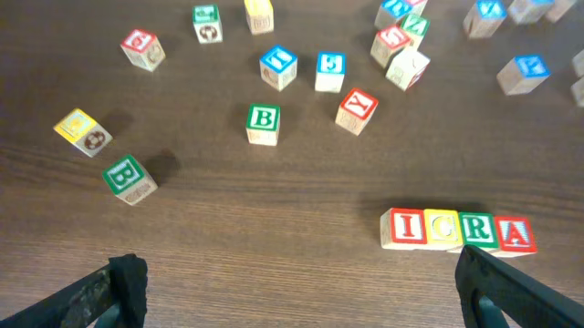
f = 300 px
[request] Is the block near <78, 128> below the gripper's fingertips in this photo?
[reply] No.
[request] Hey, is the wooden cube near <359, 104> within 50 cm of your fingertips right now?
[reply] Yes.
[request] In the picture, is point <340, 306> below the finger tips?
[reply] Yes.
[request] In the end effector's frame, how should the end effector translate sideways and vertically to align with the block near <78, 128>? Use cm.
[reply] 20.9 cm left and 2.2 cm down.
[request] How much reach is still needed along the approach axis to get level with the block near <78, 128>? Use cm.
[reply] 20.3 cm.
